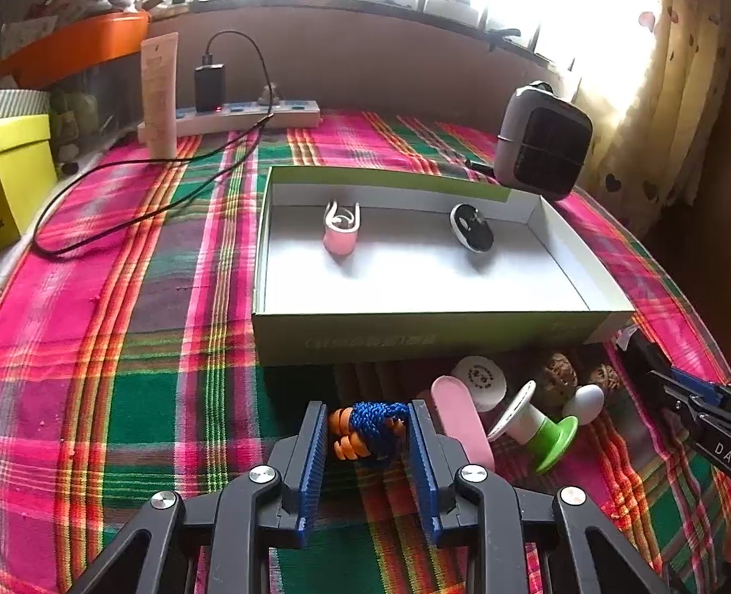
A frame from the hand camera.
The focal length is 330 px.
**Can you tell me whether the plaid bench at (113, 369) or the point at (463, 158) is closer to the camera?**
The plaid bench at (113, 369).

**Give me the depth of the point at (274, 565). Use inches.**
Approx. 3.5 inches.

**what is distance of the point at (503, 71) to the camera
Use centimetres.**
Approx. 54.7 centimetres.

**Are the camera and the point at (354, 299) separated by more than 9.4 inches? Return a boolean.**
False

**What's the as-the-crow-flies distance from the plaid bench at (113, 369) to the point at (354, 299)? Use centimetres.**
Approx. 13.7 centimetres.

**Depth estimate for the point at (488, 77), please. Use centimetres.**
Approx. 55.5 centimetres.

